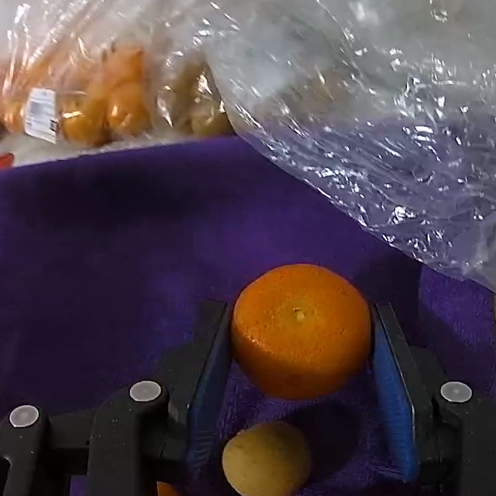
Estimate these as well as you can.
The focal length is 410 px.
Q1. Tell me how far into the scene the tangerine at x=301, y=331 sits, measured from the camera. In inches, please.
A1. Estimated at 4.0 in.

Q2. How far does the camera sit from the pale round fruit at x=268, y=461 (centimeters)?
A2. 10.3 cm or so.

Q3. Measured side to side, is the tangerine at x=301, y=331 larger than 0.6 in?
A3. Yes

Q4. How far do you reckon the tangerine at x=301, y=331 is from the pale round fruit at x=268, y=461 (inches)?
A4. approx 1.7 in

